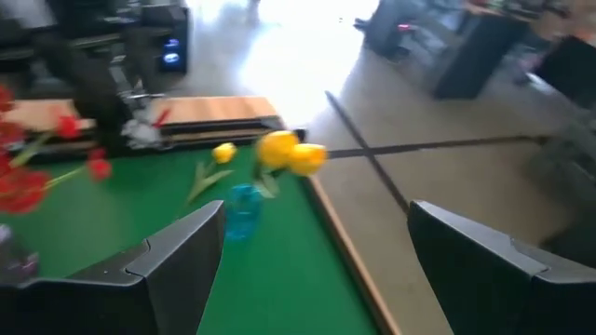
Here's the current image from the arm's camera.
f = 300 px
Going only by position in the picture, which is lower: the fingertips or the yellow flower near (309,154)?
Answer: The fingertips are lower in the picture.
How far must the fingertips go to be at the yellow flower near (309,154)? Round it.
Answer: The gap is 19 centimetres.
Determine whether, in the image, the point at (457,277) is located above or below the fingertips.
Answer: In the image, the point at (457,277) is below the fingertips.
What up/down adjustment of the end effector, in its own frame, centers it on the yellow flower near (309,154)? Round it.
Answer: It's 4 centimetres down.
